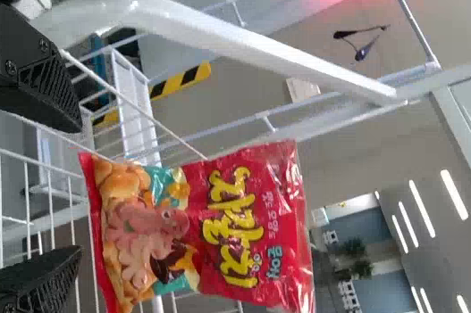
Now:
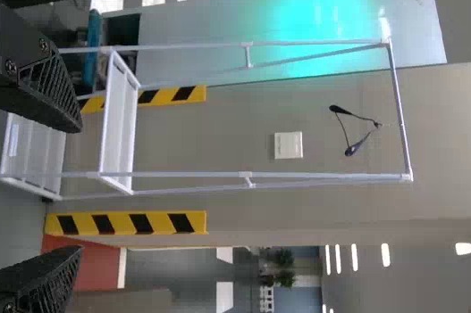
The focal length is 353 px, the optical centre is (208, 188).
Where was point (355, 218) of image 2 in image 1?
[393, 132]
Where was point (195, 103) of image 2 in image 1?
[203, 80]
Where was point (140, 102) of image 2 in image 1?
[152, 96]
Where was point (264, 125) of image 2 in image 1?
[274, 76]
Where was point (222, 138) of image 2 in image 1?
[237, 102]
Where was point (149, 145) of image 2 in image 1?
[171, 132]
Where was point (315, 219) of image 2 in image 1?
[352, 147]
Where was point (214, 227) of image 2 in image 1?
hidden
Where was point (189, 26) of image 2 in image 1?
hidden
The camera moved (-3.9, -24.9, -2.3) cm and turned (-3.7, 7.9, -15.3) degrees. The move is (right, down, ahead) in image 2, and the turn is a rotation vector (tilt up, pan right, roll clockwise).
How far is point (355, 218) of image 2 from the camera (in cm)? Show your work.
Match in image 1: (393, 132)
Lens distortion: small
Corrected for the turn = (393, 132) rotated by (3.7, -7.9, 15.3) degrees = (347, 155)
Shift in y = 155 - 218 = -63 px
Pixels from centre = 155 - 188 = -33 px
Depth = (focal length * move down - pixels from centre * move ahead) / shift = (353 * (-24.9) - (-33) * (-2.3)) / (-63) = (-8789.7 - 75.9) / (-63) = -8865.6 / (-63) = 140.7 cm
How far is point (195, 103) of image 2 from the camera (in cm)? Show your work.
Match in image 1: (203, 80)
Lens distortion: small
Corrected for the turn = (203, 80) rotated by (3.7, -7.9, 15.3) degrees = (187, 50)
Shift in y = 50 - 103 = -53 px
Pixels from centre = 50 - 188 = -138 px
Depth = (focal length * move down - pixels from centre * move ahead) / shift = (353 * (-24.9) - (-138) * (-2.3)) / (-53) = (-8789.7 - 317.4) / (-53) = -9107.1 / (-53) = 171.8 cm
